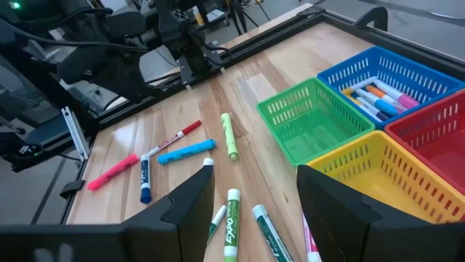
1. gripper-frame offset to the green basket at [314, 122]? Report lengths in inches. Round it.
Move 5 inches right, 3 inches down and 11 inches forward.
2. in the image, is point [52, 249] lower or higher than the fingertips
In the image, point [52, 249] appears lower than the fingertips.
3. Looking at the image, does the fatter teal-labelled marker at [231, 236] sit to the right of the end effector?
no
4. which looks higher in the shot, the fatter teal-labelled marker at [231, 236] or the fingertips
The fingertips are higher in the shot.
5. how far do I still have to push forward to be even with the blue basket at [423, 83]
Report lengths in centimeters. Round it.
It's 23 centimeters.
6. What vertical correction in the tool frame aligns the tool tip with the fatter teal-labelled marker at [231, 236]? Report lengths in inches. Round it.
The gripper should go 7 inches down.
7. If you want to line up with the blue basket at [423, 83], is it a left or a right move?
Easy: right.
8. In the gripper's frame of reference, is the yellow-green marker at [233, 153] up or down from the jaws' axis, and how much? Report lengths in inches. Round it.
The gripper should go 5 inches down.
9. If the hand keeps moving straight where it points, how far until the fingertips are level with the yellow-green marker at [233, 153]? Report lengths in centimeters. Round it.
The yellow-green marker at [233, 153] is 27 centimeters ahead.
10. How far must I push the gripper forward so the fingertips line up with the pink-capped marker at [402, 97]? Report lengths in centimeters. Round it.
24 centimeters or so.
